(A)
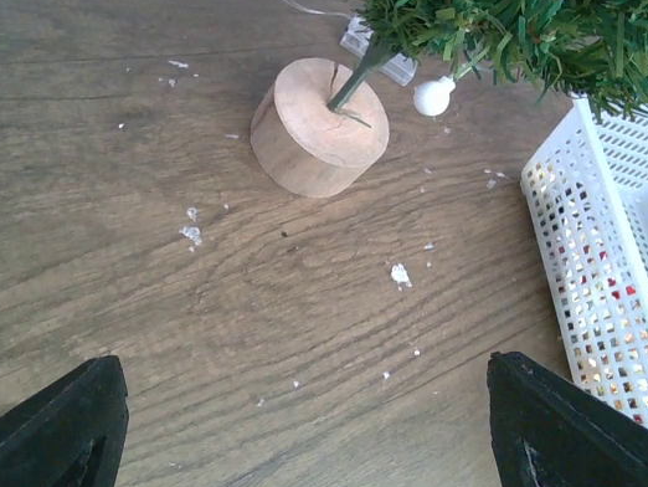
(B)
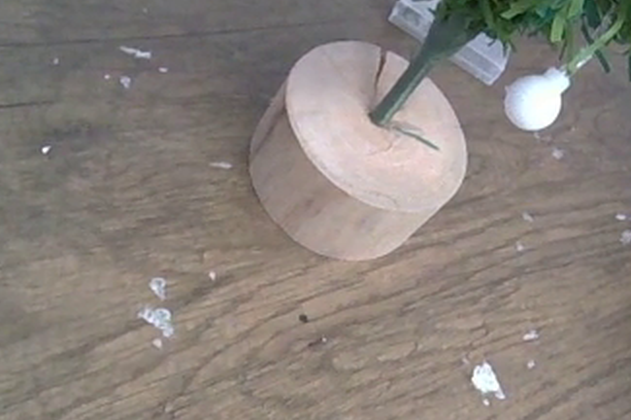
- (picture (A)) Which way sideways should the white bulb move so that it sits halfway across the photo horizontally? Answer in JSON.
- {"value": "left"}
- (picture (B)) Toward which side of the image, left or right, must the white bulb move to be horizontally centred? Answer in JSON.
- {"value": "left"}
